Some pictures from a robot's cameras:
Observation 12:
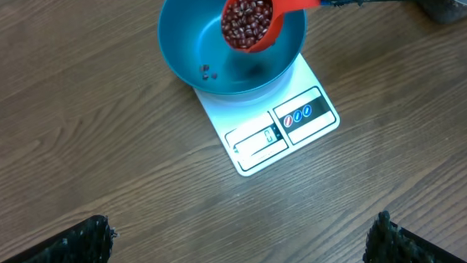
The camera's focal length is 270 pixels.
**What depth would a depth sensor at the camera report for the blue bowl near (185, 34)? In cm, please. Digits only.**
35.3

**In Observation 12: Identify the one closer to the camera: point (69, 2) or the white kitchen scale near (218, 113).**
white kitchen scale near (218, 113)

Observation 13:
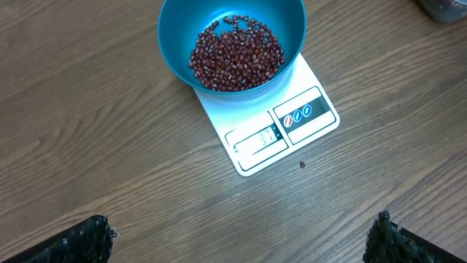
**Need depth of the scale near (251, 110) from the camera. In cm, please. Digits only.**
36.3

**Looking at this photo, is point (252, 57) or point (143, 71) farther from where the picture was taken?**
point (143, 71)

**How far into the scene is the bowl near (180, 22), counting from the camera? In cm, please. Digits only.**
34.7

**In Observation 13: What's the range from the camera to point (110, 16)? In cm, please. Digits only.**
45.0

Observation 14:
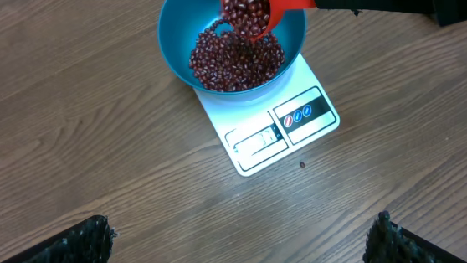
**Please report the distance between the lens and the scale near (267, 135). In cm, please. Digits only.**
35.8

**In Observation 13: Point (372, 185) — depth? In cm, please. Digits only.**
34.6

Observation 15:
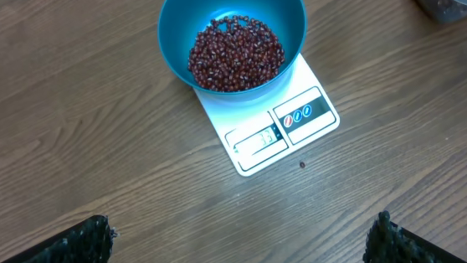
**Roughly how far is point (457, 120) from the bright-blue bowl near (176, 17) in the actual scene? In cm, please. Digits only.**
39.4

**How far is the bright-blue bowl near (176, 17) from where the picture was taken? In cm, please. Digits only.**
34.1

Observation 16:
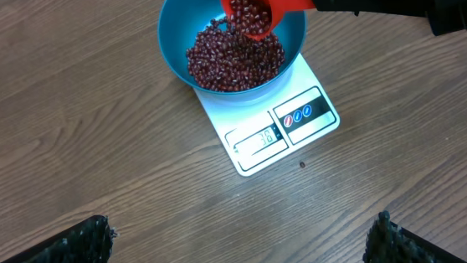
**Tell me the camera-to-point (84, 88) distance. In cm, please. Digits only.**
42.6

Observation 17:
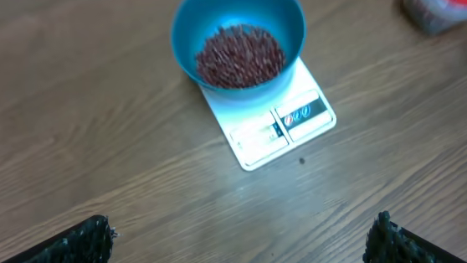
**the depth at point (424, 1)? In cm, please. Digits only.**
36.9

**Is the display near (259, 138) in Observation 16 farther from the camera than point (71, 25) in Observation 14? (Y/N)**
N

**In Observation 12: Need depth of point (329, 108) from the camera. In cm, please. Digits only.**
35.6

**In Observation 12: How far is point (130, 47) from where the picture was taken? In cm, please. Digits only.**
43.0

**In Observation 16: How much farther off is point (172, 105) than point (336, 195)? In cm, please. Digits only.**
5.4

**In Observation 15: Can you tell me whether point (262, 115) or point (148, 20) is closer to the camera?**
point (262, 115)

